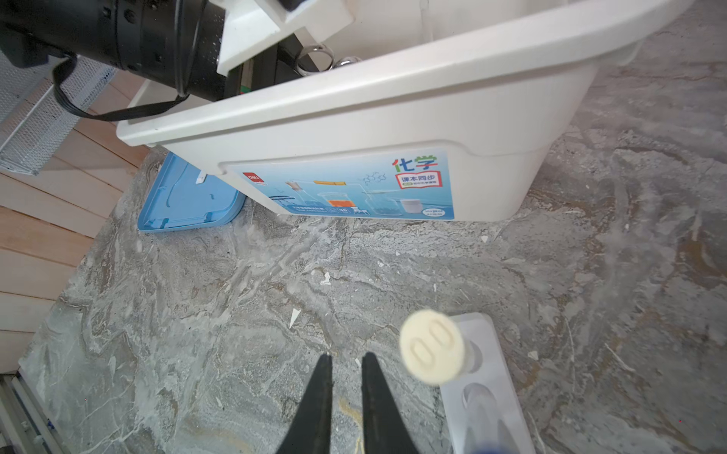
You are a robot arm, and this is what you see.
[INFO] measured fingertip distance to the white bin at (354, 117): 10.6 centimetres
